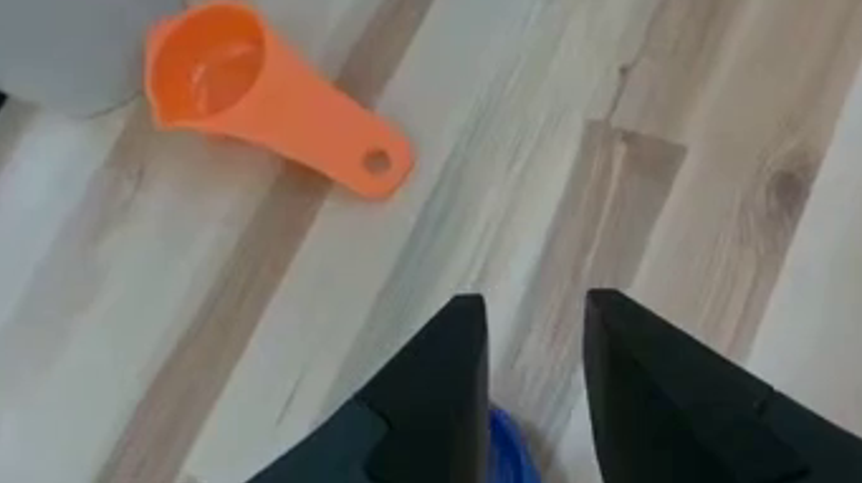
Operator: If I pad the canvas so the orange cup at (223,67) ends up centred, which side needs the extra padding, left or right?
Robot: Left
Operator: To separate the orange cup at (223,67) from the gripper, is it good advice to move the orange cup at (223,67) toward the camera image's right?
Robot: No
